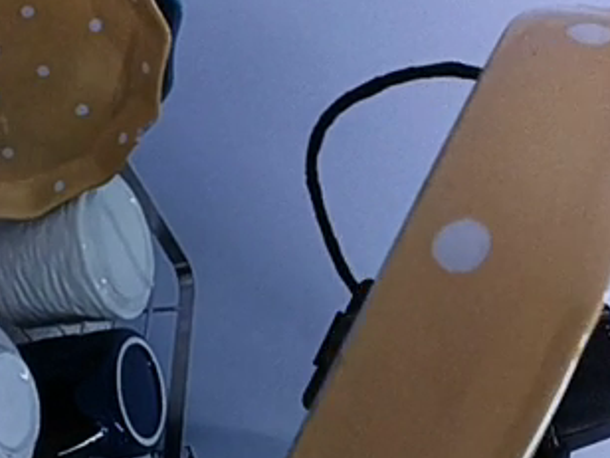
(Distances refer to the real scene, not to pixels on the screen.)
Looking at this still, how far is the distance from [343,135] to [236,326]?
21.8 centimetres

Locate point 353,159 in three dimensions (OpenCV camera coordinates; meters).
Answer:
(0.046, -0.065, 0.652)

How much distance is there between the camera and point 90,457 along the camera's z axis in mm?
386

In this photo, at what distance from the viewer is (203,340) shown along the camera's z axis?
70.7cm

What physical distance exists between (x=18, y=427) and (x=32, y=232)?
0.442 ft

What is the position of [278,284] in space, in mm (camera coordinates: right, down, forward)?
(-26, 54, 684)

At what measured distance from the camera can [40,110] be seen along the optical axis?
363 millimetres

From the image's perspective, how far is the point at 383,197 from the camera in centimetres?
66.0

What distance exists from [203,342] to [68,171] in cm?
35.4

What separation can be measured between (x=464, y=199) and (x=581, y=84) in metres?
0.029

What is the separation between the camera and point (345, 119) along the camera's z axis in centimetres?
64.1

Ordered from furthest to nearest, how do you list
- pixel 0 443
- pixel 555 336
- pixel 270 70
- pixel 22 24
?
pixel 270 70 > pixel 22 24 > pixel 0 443 > pixel 555 336

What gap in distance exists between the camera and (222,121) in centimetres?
64.9

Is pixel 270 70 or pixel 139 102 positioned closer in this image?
pixel 139 102

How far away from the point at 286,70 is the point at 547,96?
0.540 m

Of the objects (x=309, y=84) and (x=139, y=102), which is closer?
(x=139, y=102)

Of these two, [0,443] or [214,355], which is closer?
[0,443]

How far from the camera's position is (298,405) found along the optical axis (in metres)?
0.719

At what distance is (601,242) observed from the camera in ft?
0.305

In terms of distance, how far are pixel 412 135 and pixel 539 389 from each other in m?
0.567

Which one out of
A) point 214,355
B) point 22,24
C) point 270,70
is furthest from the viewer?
point 214,355

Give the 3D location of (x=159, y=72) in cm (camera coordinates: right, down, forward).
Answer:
(-7.6, -8.5, 36.6)

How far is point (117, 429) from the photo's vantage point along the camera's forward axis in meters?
0.390
